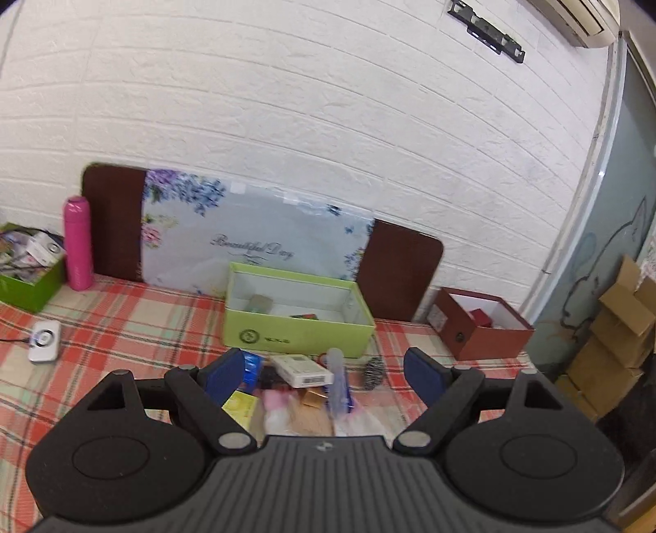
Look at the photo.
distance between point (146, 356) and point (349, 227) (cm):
47.1
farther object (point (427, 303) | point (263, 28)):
point (427, 303)
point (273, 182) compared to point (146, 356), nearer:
point (146, 356)
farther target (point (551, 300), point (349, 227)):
point (551, 300)
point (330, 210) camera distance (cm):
61.7
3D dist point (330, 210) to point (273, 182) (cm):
12.9
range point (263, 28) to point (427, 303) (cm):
77.9
